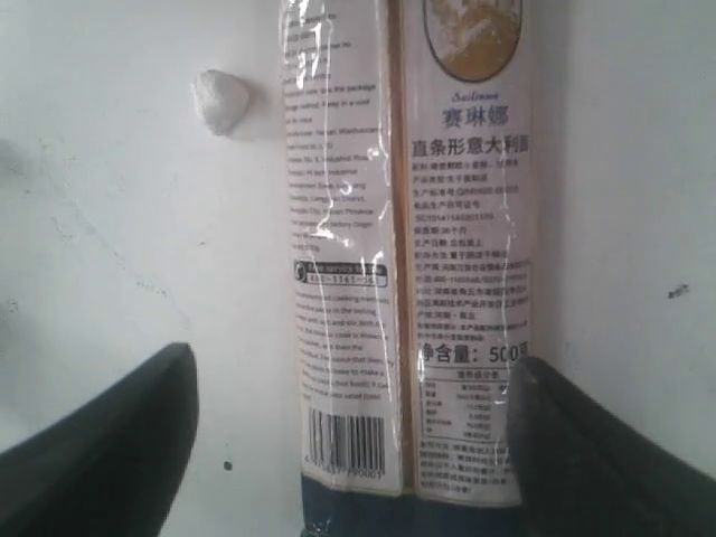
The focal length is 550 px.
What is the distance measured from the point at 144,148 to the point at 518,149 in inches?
6.10

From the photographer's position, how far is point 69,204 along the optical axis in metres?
0.252

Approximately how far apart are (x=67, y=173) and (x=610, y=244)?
22.7cm

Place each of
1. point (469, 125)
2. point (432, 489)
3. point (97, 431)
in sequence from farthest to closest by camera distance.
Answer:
point (432, 489) > point (469, 125) > point (97, 431)

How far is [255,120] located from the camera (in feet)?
0.727

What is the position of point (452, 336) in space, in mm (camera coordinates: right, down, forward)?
(33, 32, 189)

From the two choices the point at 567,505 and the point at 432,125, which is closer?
the point at 567,505

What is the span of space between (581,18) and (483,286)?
0.312ft

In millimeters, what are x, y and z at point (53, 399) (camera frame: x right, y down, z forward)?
(-147, 76, 270)

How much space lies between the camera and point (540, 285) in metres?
0.202

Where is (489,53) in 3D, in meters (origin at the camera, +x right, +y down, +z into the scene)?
(0.041, -0.058, 0.170)

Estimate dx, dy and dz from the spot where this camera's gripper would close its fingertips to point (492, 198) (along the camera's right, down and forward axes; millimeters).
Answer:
(44, -47, 58)

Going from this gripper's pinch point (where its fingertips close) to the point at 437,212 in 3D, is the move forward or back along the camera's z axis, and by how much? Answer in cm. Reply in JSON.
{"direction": "forward", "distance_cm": 6.1}

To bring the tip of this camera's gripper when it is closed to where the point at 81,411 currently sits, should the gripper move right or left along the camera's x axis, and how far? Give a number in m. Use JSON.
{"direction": "left", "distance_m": 0.042}

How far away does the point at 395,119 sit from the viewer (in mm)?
179

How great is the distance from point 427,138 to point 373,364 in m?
0.082

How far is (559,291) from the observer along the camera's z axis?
0.200 m

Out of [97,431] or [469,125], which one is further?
[469,125]

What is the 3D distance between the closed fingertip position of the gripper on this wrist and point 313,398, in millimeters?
96

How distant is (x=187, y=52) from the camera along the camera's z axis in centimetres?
22.5

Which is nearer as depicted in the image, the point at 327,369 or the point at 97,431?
the point at 97,431

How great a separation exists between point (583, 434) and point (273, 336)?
162 millimetres

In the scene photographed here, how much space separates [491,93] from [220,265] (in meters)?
0.131

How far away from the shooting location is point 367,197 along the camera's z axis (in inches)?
7.37

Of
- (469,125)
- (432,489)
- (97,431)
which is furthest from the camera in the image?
(432,489)

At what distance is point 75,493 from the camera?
6.9 cm

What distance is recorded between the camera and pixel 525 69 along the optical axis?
6.88 inches
